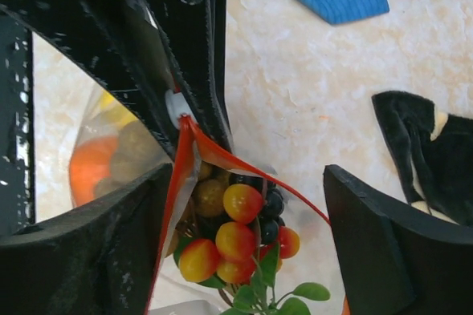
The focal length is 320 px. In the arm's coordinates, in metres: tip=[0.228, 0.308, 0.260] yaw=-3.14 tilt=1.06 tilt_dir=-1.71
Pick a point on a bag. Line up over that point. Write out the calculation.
Bag: pixel (246, 248)
Where the gripper would land: (249, 168)
Error right in the picture ≈ 0.012 m
Error up in the picture ≈ -0.046 m
Picture right, in the arm's axes = (cos(yaw), sin(yaw)) = (cos(-3.14), sin(-3.14)) = (-1.000, -0.002)
Picture up, in the arm's axes = (-sin(yaw), cos(yaw)) = (0.002, -1.000)
Move = error right × picture right + error up × picture up = 0.012 × (-1.000, -0.002) + (-0.046) × (0.002, -1.000) = (-0.012, 0.046) m
Goal = tip + move = (0.228, 0.308) + (-0.012, 0.046) = (0.216, 0.354) m
Length of the move = √((-0.012)² + 0.046²) = 0.048 m
Lined up already (within 0.02 m)? 0.048 ≥ 0.02, so no
